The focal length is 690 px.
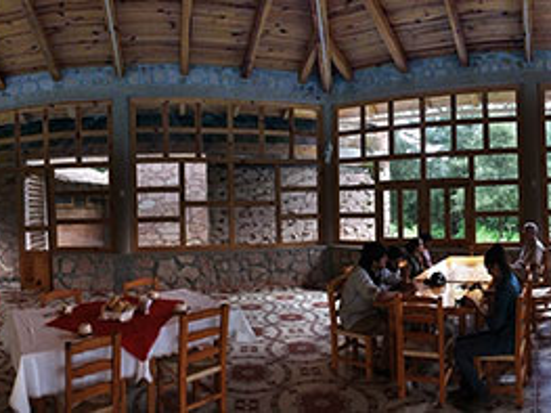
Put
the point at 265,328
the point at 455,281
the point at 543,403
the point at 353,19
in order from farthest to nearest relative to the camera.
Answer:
the point at 353,19 → the point at 265,328 → the point at 455,281 → the point at 543,403

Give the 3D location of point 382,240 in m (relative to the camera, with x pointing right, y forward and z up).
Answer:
(1.64, 11.24, -0.53)

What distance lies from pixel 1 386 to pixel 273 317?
3.71 metres

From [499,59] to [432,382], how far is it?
721 cm

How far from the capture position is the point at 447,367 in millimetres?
5180

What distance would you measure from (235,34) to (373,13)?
1983 mm

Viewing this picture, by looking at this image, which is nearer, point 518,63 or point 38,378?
point 38,378

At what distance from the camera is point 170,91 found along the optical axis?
414 inches

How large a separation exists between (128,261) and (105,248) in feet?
1.44

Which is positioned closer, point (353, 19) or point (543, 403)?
point (543, 403)

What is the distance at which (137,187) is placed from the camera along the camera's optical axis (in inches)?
410

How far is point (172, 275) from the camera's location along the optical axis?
1064 cm

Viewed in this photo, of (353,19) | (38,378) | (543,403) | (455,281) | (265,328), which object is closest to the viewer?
(38,378)

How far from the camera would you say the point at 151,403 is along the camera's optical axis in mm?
4216

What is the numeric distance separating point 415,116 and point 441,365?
6885 mm

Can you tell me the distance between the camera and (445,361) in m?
4.91

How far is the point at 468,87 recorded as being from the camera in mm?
10817

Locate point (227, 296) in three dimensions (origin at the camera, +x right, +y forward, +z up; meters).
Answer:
(-0.72, 9.96, -1.30)

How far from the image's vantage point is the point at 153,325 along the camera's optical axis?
4.29 m

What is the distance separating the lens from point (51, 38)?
32.4ft

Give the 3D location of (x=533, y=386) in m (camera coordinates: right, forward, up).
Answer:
(1.83, 5.29, -1.30)

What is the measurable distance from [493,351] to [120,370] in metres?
2.48
